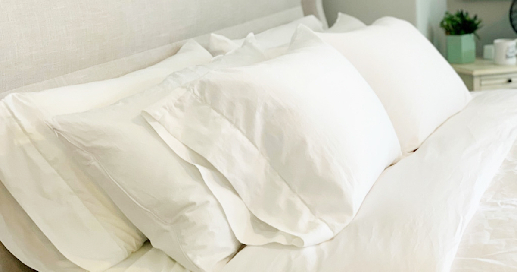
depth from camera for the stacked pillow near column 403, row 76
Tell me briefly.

Looks like 2.57 m.

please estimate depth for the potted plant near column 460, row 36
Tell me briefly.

3.53 m or so.

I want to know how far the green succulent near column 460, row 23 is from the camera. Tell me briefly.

Roughly 3.54 m.

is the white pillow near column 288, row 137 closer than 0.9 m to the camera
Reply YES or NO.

NO

